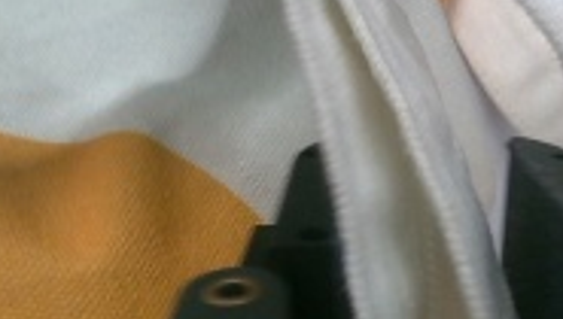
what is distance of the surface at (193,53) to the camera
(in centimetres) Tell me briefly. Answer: The surface at (193,53) is at a depth of 17.1 centimetres.
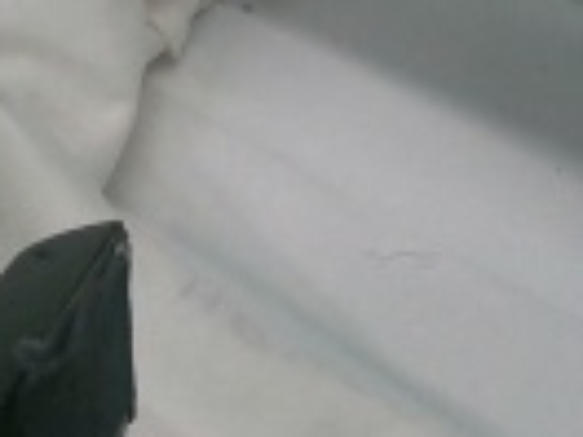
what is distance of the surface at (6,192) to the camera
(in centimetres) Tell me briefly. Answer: The surface at (6,192) is at a depth of 19.8 centimetres.
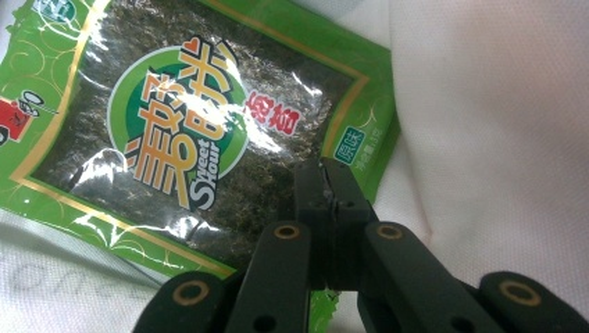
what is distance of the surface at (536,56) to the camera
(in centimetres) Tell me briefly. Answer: The surface at (536,56) is at a depth of 6.9 centimetres.
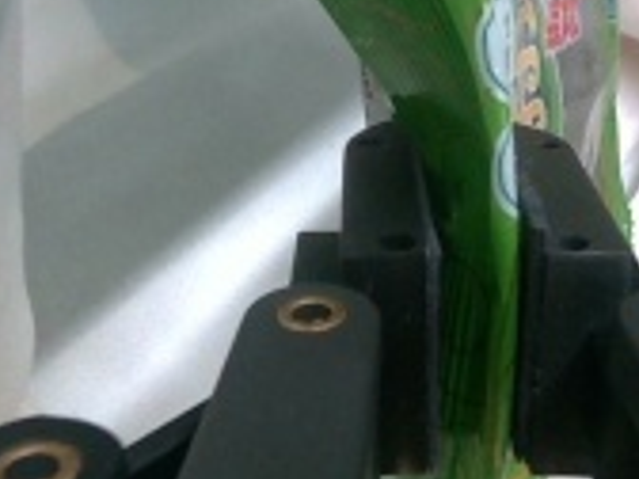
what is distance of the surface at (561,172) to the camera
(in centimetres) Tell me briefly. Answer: The surface at (561,172) is at a depth of 9.7 centimetres.
